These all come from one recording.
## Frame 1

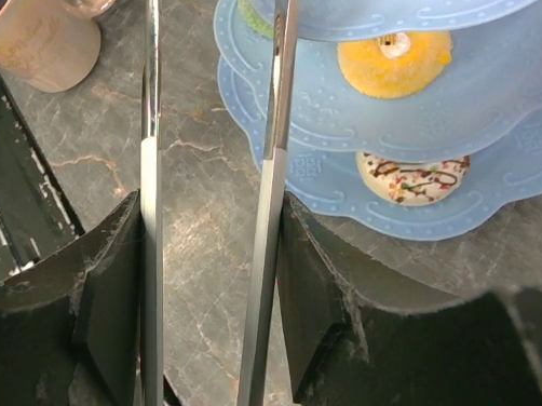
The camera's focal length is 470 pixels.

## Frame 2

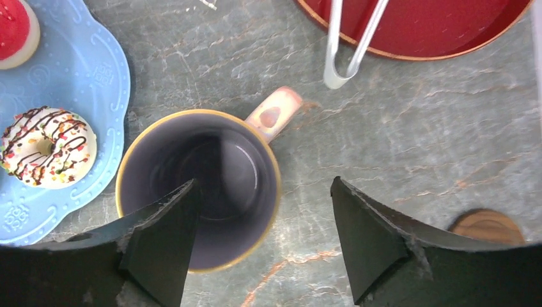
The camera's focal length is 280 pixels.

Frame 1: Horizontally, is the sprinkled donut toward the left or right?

right

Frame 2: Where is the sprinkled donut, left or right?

left

